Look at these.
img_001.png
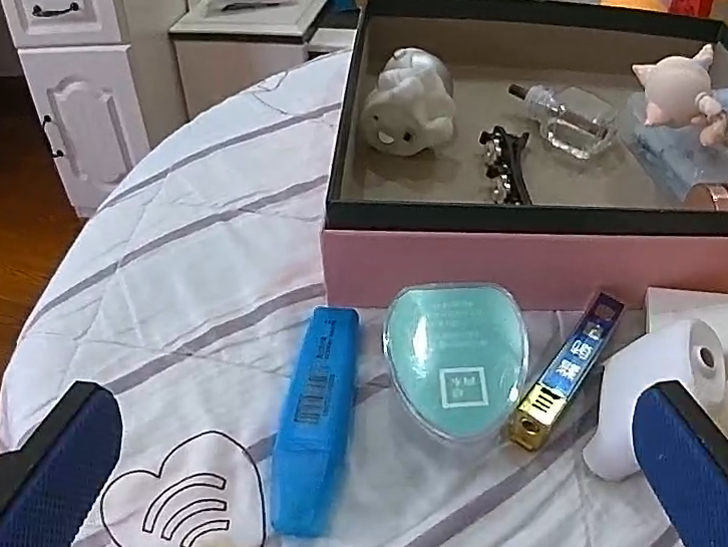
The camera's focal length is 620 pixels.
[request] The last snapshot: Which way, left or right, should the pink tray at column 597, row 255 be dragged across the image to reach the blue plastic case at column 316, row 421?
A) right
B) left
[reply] B
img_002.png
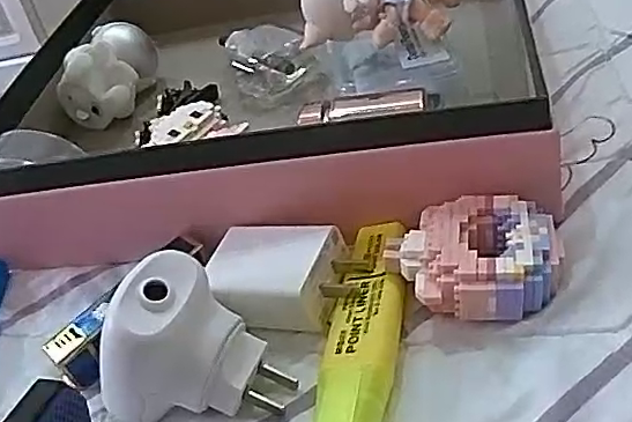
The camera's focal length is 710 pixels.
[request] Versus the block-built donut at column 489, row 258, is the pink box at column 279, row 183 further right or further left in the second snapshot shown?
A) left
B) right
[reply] A
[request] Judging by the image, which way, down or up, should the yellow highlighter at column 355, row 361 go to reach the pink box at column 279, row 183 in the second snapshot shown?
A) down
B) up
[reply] B
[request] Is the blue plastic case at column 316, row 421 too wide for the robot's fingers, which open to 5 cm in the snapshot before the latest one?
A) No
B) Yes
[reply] A
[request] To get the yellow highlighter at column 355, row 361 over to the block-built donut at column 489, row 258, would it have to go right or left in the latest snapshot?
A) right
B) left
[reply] A
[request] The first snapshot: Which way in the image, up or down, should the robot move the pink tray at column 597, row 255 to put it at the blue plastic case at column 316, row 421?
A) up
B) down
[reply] B
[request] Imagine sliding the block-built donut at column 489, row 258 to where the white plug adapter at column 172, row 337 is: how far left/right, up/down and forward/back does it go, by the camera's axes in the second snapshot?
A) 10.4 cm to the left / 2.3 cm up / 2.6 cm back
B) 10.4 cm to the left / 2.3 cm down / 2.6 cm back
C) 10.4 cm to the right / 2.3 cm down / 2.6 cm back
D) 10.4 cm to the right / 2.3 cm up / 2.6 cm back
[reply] B
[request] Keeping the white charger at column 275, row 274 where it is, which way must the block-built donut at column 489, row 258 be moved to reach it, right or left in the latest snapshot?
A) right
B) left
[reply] B
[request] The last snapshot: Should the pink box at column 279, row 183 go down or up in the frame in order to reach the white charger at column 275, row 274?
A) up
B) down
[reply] B
